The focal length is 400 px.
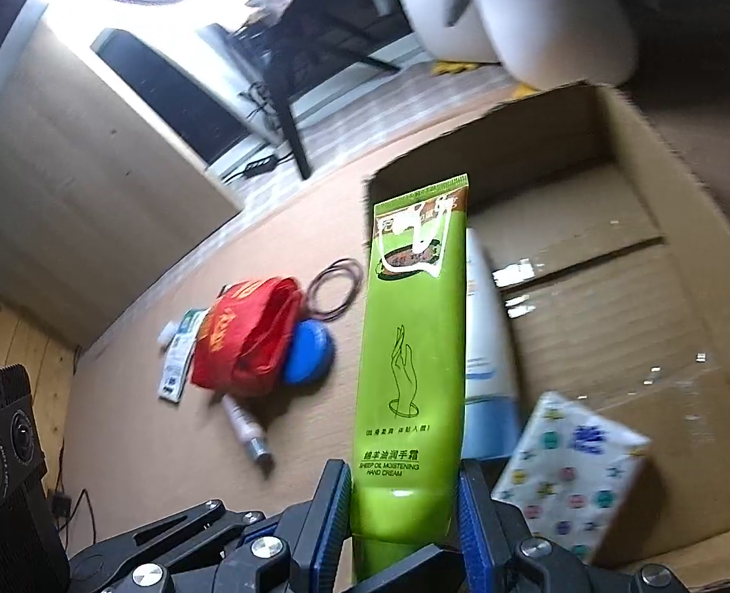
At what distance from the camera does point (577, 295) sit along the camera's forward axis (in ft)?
0.674

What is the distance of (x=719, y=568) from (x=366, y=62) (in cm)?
55.5

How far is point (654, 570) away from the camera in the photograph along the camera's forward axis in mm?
52

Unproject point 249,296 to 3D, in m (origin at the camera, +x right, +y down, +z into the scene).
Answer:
(-0.095, -0.002, 0.324)

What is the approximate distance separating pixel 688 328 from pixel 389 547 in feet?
0.594

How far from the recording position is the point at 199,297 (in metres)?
0.470

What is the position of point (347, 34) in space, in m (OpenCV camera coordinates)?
(-0.033, -0.385, 0.500)

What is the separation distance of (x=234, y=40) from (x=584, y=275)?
0.521 metres

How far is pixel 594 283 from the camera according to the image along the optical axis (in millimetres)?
202

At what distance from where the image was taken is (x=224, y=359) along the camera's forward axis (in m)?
0.295

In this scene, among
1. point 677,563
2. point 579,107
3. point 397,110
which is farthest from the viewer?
point 397,110

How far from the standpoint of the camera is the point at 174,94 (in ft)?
1.636

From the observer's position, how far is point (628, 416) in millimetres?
160

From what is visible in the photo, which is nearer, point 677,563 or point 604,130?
point 677,563

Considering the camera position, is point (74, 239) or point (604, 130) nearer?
point (604, 130)

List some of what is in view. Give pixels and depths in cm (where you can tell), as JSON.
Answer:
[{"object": "blue round disc", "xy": [307, 352], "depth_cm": 29.1}, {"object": "patterned tissue pack", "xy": [569, 476], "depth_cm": 13.7}, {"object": "green hand cream tube", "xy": [408, 359], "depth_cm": 12.5}, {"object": "hair band", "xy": [336, 290]}, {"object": "red pouch", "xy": [248, 339], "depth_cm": 29.3}]

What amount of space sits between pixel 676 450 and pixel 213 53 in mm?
600

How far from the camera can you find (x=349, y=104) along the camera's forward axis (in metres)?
0.491
